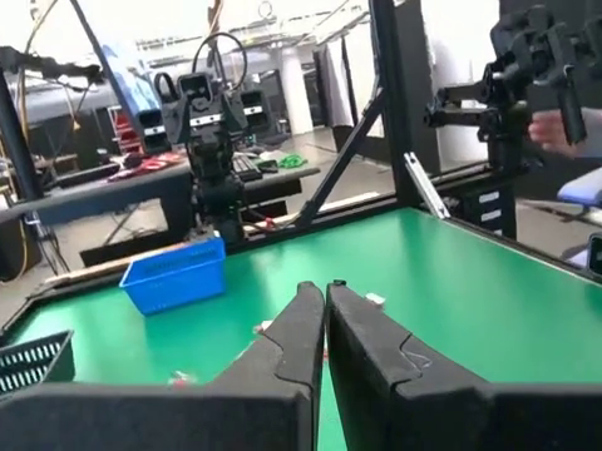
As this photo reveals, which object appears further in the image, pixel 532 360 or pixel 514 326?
pixel 514 326

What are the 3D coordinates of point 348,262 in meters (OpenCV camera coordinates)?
(0.070, 0.056, 0.613)

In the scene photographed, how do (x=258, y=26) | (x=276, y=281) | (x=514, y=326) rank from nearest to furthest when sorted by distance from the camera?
1. (x=514, y=326)
2. (x=276, y=281)
3. (x=258, y=26)

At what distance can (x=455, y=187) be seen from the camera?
823 mm

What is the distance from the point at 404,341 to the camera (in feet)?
0.238

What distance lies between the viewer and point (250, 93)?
1.946ft

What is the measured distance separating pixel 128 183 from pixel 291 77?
3.594 meters

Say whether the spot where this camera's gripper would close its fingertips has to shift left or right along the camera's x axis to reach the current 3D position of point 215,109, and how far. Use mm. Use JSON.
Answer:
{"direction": "left", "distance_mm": 131}

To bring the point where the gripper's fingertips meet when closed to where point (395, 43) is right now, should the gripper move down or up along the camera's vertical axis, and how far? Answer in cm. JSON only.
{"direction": "up", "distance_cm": 34.7}

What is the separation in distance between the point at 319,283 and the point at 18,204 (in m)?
0.869

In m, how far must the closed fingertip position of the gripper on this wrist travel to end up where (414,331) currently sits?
0.337

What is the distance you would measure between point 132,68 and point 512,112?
35.93 inches

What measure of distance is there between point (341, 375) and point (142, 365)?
433mm

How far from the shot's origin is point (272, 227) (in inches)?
31.13

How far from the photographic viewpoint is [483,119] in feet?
2.680

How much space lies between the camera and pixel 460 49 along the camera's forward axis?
10.389 ft

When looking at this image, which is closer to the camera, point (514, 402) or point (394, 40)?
point (514, 402)

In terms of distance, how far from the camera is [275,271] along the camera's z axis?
635 millimetres

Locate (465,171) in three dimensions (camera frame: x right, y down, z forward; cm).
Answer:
(35.3, -11.7, 88.4)

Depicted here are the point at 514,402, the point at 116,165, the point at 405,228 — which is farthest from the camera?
the point at 116,165

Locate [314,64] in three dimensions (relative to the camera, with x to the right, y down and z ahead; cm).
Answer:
(13.5, -170.0, 430.3)

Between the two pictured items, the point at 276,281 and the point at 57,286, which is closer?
the point at 276,281

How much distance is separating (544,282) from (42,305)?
76.4 cm

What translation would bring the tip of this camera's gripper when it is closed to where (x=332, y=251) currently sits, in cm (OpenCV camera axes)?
(4.5, 2.2, 55.9)

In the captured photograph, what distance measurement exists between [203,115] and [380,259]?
0.329m

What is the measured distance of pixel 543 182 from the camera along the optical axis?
9.426 ft

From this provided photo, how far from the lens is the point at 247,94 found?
23.34 inches
